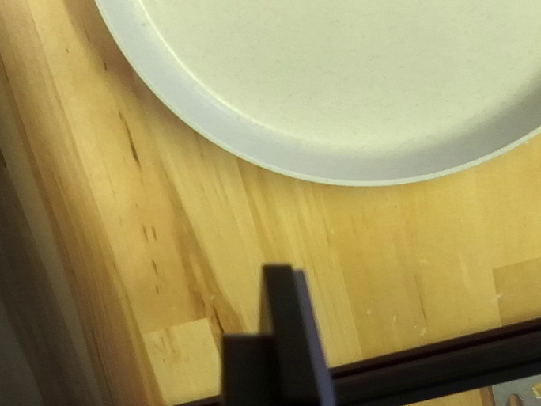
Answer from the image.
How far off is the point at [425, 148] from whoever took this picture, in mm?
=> Somewhere near 392 mm.
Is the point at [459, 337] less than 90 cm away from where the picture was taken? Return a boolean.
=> true
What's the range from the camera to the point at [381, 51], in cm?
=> Its depth is about 38.4 cm.
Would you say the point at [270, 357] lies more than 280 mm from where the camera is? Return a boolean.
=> false
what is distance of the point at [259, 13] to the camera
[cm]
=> It's 37.6 cm away.
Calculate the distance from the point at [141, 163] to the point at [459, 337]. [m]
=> ~0.178 m
